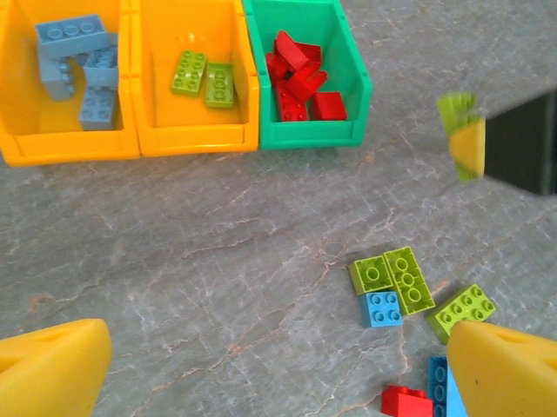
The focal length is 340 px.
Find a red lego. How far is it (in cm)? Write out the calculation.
Pixel: (401, 401)
Edge pixels: (382, 400), (432, 400)
Apparent span = 432 − 382 = 50 px
Physical span ≈ 4.2 cm
Depth = focal length × physical span ÷ apparent span = 340 × 4.2 ÷ 50 = 28.6 cm
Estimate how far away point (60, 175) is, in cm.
35.2
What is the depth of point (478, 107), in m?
0.49
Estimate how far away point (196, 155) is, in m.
0.39
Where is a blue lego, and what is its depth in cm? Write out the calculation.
Pixel: (379, 307)
Edge pixels: (361, 311), (398, 307)
Apparent span = √((398 − 361)² + (311 − 307)²) = 37 px
Physical span ≈ 3.6 cm
Depth = focal length × physical span ÷ apparent span = 340 × 3.6 ÷ 37 = 33.1 cm
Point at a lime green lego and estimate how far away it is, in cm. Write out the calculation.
Pixel: (411, 286)
Edge pixels: (399, 249), (419, 311)
Apparent span = √((419 − 399)² + (311 − 249)²) = 65 px
Physical span ≈ 6.4 cm
Depth = focal length × physical span ÷ apparent span = 340 × 6.4 ÷ 65 = 33.5 cm
